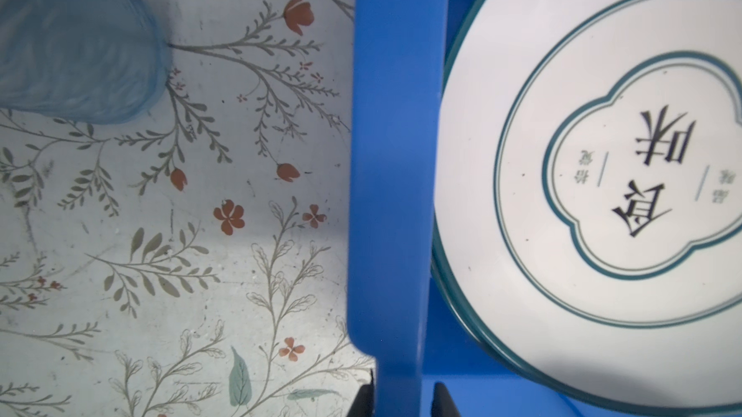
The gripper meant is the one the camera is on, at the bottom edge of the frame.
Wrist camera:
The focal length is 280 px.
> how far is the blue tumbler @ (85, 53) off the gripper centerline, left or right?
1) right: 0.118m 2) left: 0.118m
2) left: 0.118m
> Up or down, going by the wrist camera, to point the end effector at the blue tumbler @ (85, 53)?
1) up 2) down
1) up
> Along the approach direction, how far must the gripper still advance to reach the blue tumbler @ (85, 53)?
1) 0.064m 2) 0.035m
1) 0.064m
